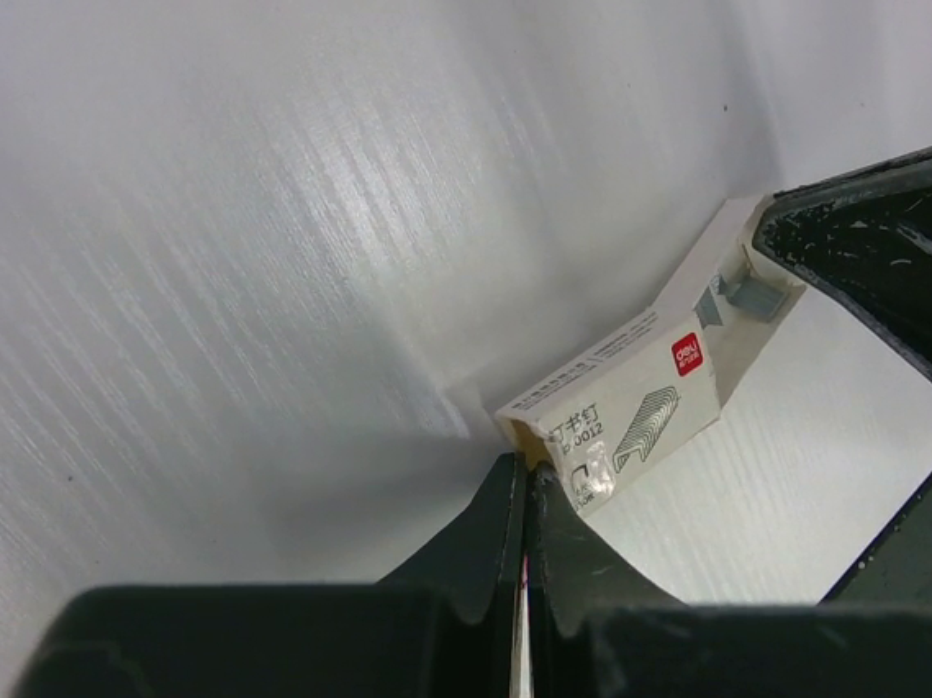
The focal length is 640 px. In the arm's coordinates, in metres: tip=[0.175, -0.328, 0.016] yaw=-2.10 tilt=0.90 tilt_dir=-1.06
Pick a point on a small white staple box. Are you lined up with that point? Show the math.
Small white staple box: pixel (618, 418)
Going straight down, the gripper lands at: (515, 473)
Offset right in the image ≈ 0.013 m
Offset up in the image ≈ 0.016 m
Image right, in the arm's axes = (cos(yaw), sin(yaw)) = (cos(-2.10), sin(-2.10)) = (-0.505, -0.863)
Image up, in the arm's axes = (-sin(yaw), cos(yaw)) = (0.863, -0.505)
Move = offset right × image right + offset up × image up = 0.013 × (-0.505, -0.863) + 0.016 × (0.863, -0.505) = (0.007, -0.019) m
New position = tip + move = (0.175, -0.328) + (0.007, -0.019) = (0.182, -0.347) m
Distance to move = √(0.007² + (-0.019)²) = 0.02025 m
Lined up (within 0.02 m)? 0.02025 ≥ 0.02, so no
